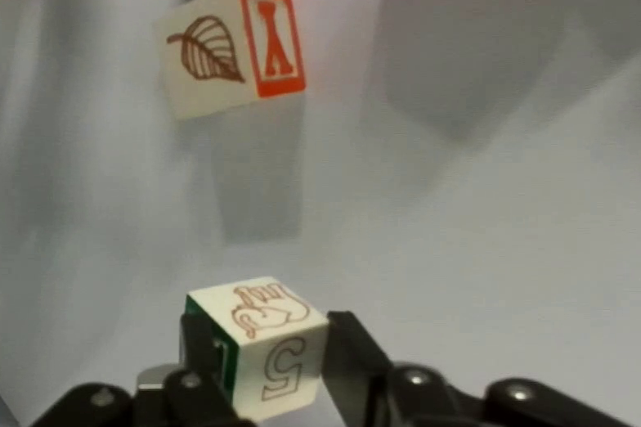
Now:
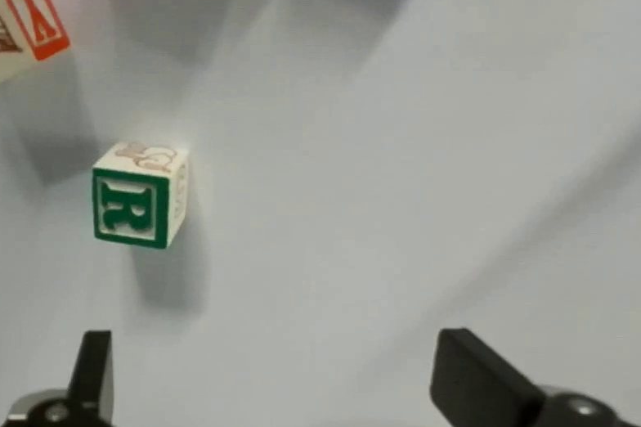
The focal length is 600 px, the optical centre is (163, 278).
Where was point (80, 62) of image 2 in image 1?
[311, 113]
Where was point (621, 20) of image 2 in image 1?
out of view
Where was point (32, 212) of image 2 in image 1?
[202, 266]
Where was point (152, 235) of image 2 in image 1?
moved
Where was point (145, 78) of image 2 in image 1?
[388, 149]
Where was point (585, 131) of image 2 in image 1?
out of view
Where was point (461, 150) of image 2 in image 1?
out of view
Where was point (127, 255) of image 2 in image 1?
hidden
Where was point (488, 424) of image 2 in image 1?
on the gripper
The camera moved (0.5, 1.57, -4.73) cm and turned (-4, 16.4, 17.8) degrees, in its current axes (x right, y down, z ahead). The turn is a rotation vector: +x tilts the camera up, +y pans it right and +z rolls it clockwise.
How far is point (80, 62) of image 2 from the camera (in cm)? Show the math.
Same point in image 1: (311, 113)
Lens distortion: small
Without the rotation = (311, 113) rotated by (4, -16.4, -17.8) degrees = (76, 59)
Shift in x = 76 - 80 = -4 px, too small to triangulate
Depth by eye ≈ 23.5 cm
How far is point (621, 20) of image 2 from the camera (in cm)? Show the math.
Same point in image 1: out of view, so can't triangulate
Depth by eye ≈ 17.8 cm
